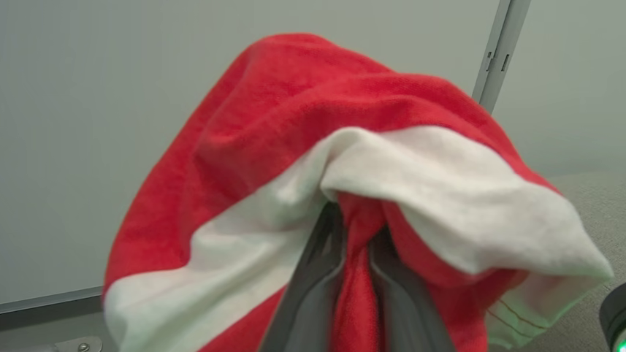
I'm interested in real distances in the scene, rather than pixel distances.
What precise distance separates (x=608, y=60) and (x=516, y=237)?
1.051 meters

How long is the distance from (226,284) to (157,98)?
1.581ft

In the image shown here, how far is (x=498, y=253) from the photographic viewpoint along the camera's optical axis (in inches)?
3.00

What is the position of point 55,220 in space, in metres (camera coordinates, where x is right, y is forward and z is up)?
(-0.377, 0.547, -0.067)

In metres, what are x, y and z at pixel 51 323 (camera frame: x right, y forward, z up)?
(-0.461, 0.643, -0.262)

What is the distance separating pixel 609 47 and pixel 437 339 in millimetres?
1065

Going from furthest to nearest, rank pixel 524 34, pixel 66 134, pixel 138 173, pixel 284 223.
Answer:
pixel 524 34, pixel 138 173, pixel 66 134, pixel 284 223

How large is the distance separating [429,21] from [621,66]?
63.9cm

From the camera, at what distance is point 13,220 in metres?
0.525

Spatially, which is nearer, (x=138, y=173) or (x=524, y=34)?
(x=138, y=173)

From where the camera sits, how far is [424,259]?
0.080m

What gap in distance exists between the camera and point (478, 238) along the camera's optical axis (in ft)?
0.248

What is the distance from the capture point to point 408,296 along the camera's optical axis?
7.4cm

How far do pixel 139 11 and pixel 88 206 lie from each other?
11.50 inches

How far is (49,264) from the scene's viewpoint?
57.4 centimetres

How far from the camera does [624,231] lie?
410 mm

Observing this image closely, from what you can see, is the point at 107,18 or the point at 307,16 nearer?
the point at 107,18

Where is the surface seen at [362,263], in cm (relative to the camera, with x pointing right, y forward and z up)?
(1.2, 8.6, -2.1)

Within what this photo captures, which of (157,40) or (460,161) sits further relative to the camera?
(157,40)

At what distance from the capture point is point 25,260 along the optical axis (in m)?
0.557

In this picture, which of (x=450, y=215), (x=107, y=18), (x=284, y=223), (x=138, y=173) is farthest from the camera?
(x=138, y=173)

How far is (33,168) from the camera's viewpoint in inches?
19.81

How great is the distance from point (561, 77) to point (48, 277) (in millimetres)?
1096
